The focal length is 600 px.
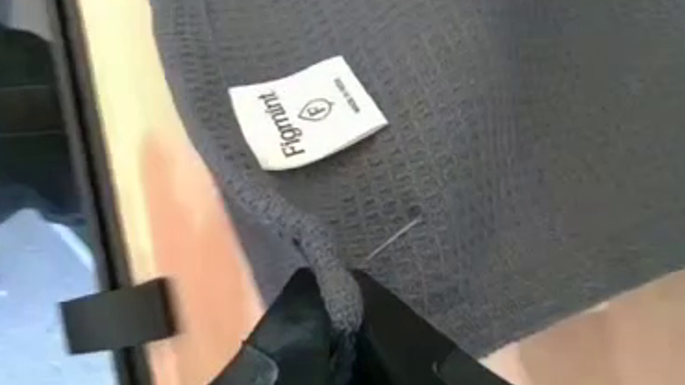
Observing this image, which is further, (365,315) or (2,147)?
(2,147)

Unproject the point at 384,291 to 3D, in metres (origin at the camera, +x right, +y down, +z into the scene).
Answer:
(0.006, 0.015, 0.089)

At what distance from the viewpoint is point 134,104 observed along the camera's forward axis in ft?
0.846

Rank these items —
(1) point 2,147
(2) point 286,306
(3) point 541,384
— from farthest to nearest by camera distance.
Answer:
1. (1) point 2,147
2. (3) point 541,384
3. (2) point 286,306

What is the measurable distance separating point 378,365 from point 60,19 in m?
0.256

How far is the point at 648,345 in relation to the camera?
0.215 metres

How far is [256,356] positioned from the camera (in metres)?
0.068

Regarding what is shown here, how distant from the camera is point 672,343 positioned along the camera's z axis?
0.213 m

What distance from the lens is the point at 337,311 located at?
0.272 feet

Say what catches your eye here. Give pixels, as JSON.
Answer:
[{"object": "white label", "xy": [306, 113]}]

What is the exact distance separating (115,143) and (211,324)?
9.1 cm

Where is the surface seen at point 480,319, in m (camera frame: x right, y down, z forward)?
(0.033, 0.031, 0.151)

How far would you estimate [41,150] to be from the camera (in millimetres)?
479

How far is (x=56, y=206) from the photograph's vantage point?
50.6cm

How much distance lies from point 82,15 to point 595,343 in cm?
25.0

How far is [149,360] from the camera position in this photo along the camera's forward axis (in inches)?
9.86

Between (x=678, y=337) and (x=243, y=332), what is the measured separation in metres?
0.156

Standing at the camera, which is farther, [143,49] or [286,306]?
[143,49]
